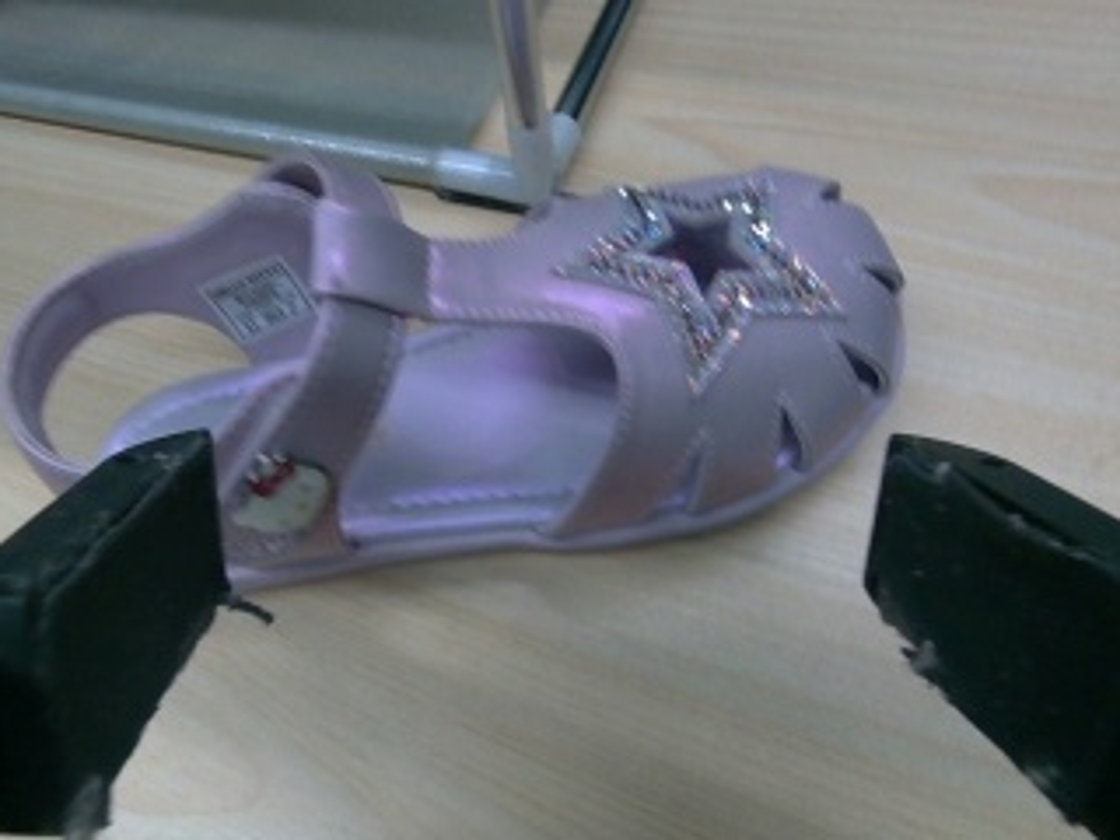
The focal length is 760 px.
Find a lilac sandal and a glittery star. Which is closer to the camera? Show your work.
Lilac sandal: pixel (446, 407), depth ≈ 16.7 cm
Glittery star: pixel (694, 253), depth ≈ 13.9 cm
Compare the depths: 13.9 < 16.7
Closer: glittery star
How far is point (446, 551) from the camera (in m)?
0.156
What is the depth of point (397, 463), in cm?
16.2
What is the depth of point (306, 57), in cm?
25.6
